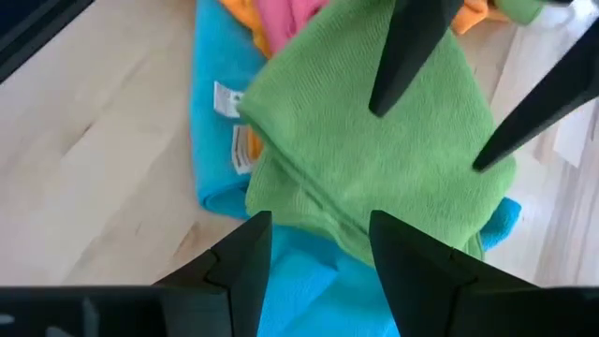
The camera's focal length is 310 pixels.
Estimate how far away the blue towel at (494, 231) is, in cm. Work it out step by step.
Physical size ≈ 4.7 cm
Endpoints: (483, 248), (516, 201)
Size in the image = √((516 − 483)² + (248 − 201)²) = 57 px
Depth = focal length × physical size ÷ size in the image = 310 × 4.7 ÷ 57 = 25.6 cm
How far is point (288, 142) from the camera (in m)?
0.16
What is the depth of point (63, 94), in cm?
19.8
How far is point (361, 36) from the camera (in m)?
0.15
